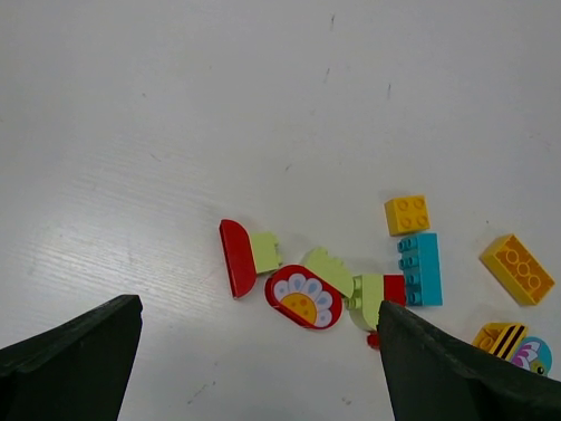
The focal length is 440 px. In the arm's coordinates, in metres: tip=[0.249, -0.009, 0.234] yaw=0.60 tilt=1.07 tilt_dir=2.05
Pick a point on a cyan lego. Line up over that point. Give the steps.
Cyan lego: at (419, 264)
Where the gripper would land: (211, 324)
Gap right in the picture ≈ 0.173 m
Gap up in the picture ≈ 0.051 m
Picture right, in the arm's axes = (cos(yaw), sin(yaw)) = (cos(0.60), sin(0.60)) = (0.825, 0.565)
Picture up, in the arm's axes = (-sin(yaw), cos(yaw)) = (-0.565, 0.825)
Move = gap right * picture right + gap up * picture up = 0.173 * (0.825, 0.565) + 0.051 * (-0.565, 0.825) = (0.114, 0.140) m
Target = tip + move = (0.249, -0.009) + (0.114, 0.140) = (0.363, 0.131) m
Distance to move = sqrt(0.114^2 + 0.140^2) = 0.181 m
Already lined up (within 0.02 m)? 0.181 >= 0.02, so no
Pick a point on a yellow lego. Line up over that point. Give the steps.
Yellow lego: at (505, 258)
Where the gripper would land: (211, 324)
Gap right in the picture ≈ 0.267 m
Gap up in the picture ≈ 0.061 m
Picture right, in the arm's axes = (cos(yaw), sin(yaw)) = (cos(0.60), sin(0.60)) = (0.825, 0.565)
Picture up, in the arm's axes = (-sin(yaw), cos(yaw)) = (-0.565, 0.825)
Move = gap right * picture right + gap up * picture up = 0.267 * (0.825, 0.565) + 0.061 * (-0.565, 0.825) = (0.186, 0.201) m
Target = tip + move = (0.249, -0.009) + (0.186, 0.201) = (0.435, 0.192) m
Distance to move = sqrt(0.186^2 + 0.201^2) = 0.274 m
Already lined up (within 0.02 m)? 0.274 >= 0.02, so no
